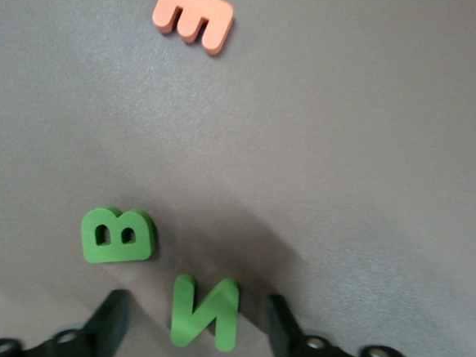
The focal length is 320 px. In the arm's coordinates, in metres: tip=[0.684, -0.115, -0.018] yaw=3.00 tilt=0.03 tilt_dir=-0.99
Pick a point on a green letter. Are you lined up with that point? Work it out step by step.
Green letter: at (218, 306)
Going straight down, the gripper lands at: (196, 313)
Offset right in the image ≈ 0.011 m
Offset up in the image ≈ 0.013 m
Image right, in the arm's axes = (cos(yaw), sin(yaw)) = (cos(3.00), sin(3.00)) = (-0.990, 0.141)
Image up, in the arm's axes = (-sin(yaw), cos(yaw)) = (-0.141, -0.990)
Move = offset right · image right + offset up · image up = 0.011 · (-0.990, 0.141) + 0.013 · (-0.141, -0.990) = (-0.013, -0.011) m
New position = tip + move = (0.684, -0.115) + (-0.013, -0.011) = (0.671, -0.126) m
Distance to move = √((-0.013)² + (-0.011)²) = 0.017 m
Lined up (within 0.02 m)? 0.017 < 0.02, so yes
